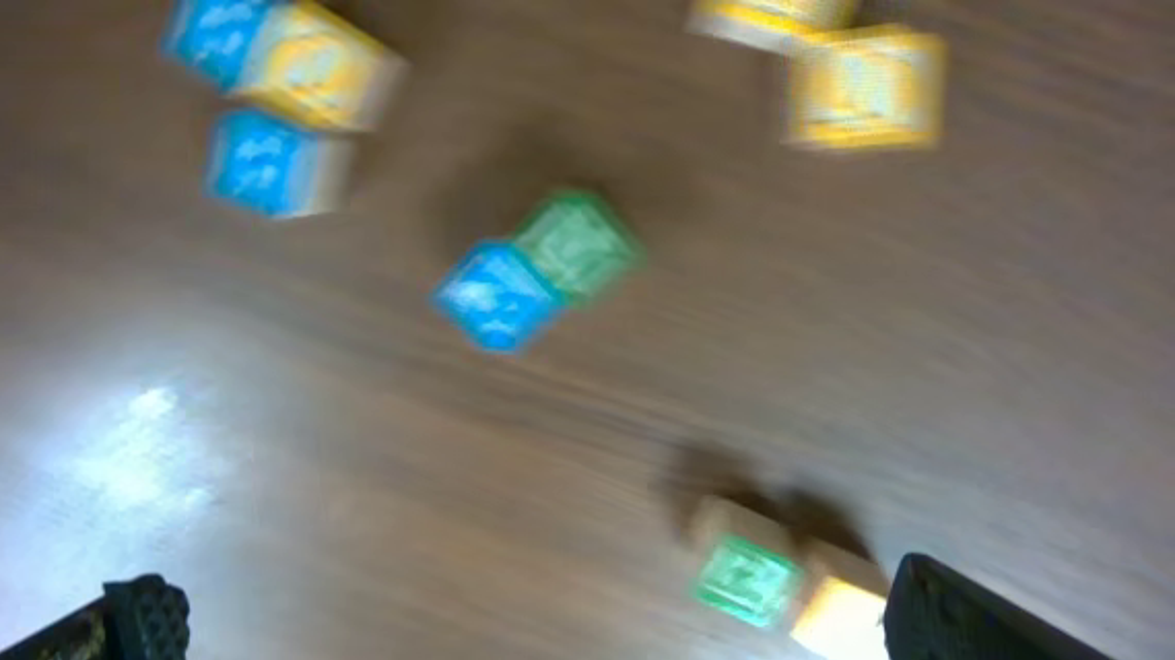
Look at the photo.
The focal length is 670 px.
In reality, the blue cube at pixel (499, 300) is 3.6 centimeters wide.
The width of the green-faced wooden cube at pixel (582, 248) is 3.4 centimeters.
